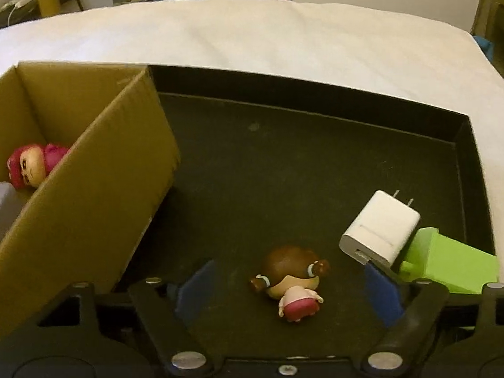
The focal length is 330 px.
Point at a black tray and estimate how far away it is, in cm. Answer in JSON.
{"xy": [464, 139], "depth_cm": 26.0}
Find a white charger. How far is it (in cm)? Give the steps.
Pixel: (382, 231)
Opposite edges: (356, 216), (404, 248)
Size in the image = sqrt((404 - 356)^2 + (248 - 216)^2) = 58 px
Physical size: about 3.6 cm
Depth = focal length * physical size / size in the image = 330 * 3.6 / 58 = 20.5 cm
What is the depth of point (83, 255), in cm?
13.7
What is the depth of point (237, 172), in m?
0.252
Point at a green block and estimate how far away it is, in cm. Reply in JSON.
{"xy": [453, 263], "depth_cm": 15.6}
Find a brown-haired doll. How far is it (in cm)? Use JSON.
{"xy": [292, 285], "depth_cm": 17.1}
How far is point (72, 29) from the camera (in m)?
0.521
